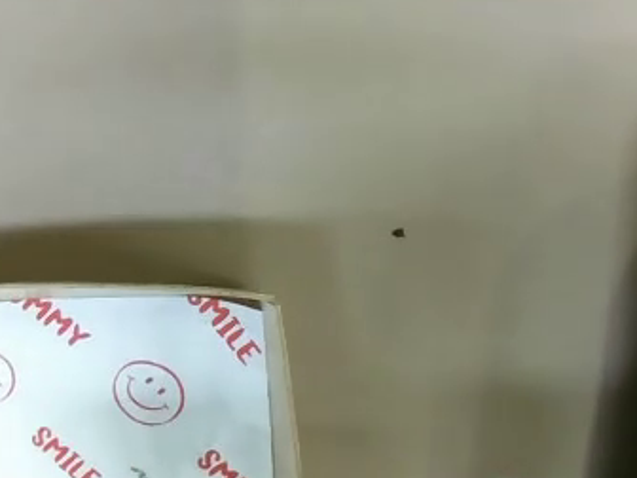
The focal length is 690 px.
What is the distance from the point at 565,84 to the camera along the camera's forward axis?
0.14 metres

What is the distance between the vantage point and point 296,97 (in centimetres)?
14.4

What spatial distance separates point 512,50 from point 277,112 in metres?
0.05

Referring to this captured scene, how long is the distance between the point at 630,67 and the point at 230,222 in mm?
95

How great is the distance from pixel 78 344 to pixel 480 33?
4.56 inches

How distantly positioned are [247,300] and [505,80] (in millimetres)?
74

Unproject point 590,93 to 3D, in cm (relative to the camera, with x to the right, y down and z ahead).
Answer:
(5.9, -3.3, 14.1)

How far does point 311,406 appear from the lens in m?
0.16

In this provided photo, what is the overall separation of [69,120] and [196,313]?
53 millimetres

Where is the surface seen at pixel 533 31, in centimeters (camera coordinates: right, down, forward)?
(4.6, -4.5, 13.9)

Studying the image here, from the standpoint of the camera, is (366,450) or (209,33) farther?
(366,450)

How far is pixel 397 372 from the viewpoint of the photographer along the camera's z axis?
15.8 centimetres

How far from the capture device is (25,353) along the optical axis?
0.519ft

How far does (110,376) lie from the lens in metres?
0.16

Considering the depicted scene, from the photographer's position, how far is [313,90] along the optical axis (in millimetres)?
143

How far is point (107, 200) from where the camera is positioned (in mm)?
150

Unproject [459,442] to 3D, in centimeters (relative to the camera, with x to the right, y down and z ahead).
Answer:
(3.5, 5.0, 16.2)

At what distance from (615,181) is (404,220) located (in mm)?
49

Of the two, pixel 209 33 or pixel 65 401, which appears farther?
pixel 65 401

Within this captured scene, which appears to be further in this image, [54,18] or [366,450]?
[366,450]

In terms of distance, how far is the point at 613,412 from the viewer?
158 millimetres
